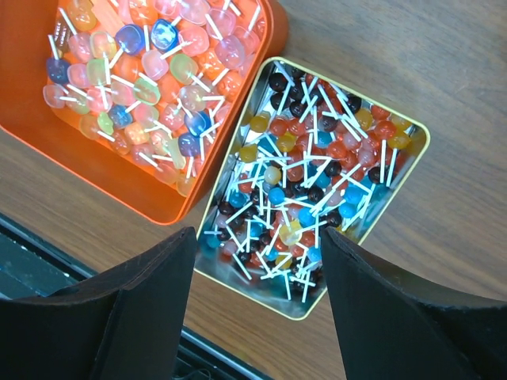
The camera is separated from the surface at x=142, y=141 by 28.6 cm.
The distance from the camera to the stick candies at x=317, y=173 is 24.2 cm.
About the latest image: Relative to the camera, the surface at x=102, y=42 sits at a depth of 25.6 cm.
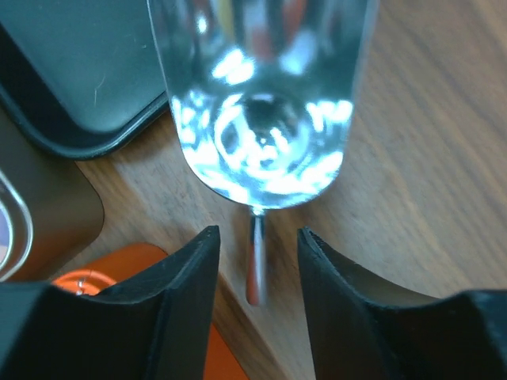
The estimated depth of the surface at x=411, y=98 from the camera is 16.2 cm.
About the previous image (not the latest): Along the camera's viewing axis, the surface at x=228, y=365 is 40.9 cm out.
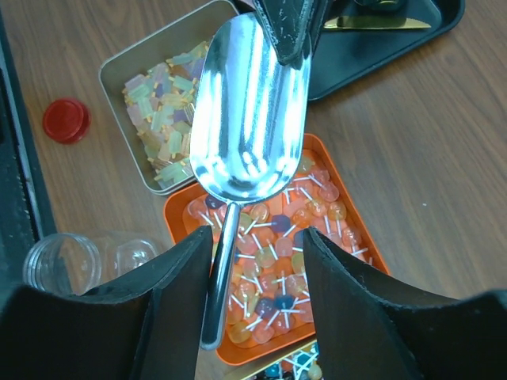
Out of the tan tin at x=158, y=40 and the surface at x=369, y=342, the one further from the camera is the tan tin at x=158, y=40.
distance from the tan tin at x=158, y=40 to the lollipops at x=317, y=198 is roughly 27.3 cm
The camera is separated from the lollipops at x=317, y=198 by 36.0 cm.
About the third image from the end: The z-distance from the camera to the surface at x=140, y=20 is 24.1 cm.
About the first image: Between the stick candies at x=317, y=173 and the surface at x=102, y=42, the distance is 20.7 cm.
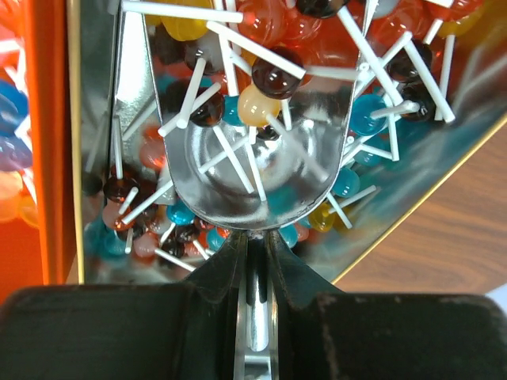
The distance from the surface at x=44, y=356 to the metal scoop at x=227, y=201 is 9.2 cm.
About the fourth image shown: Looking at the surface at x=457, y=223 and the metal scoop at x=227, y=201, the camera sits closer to the metal scoop at x=227, y=201.
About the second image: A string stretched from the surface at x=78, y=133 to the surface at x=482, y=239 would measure 22.7 cm.
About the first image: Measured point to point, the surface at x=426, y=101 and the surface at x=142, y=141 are 23.7 cm apart.
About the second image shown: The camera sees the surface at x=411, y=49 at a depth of 16.0 cm.
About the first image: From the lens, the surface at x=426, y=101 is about 22.2 cm away.
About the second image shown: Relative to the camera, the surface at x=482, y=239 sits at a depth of 16.3 cm.
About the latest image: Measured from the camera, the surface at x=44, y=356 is 3.0 cm away.
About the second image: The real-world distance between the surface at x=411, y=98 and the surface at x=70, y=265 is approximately 21.6 cm.
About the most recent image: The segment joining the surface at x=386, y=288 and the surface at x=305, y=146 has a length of 21.8 cm.
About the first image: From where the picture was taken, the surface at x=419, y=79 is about 21.8 cm away.
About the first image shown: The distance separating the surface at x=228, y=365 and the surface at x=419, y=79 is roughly 39.3 cm.
